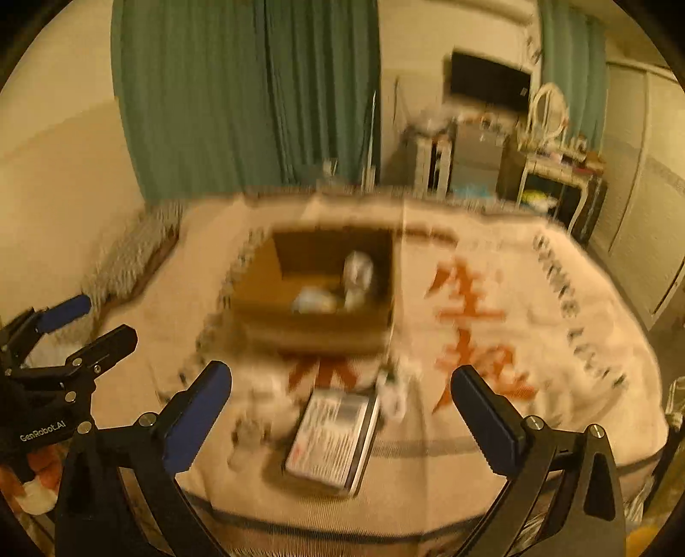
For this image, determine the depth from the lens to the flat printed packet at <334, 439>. The depth is 240 mm.
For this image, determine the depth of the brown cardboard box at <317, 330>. The depth is 333 mm.
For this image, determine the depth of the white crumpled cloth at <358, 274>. The depth is 407 mm.
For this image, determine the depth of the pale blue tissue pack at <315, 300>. The depth is 419 mm.
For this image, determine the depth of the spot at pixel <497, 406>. The depth is 72 mm.
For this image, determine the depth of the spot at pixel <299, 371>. The depth is 372 mm.
